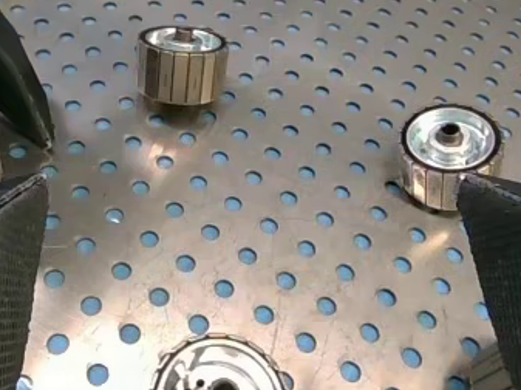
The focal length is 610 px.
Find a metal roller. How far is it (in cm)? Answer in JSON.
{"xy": [180, 58], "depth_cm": 23.0}
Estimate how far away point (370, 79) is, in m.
0.28
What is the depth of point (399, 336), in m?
0.20
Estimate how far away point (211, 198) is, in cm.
22.4
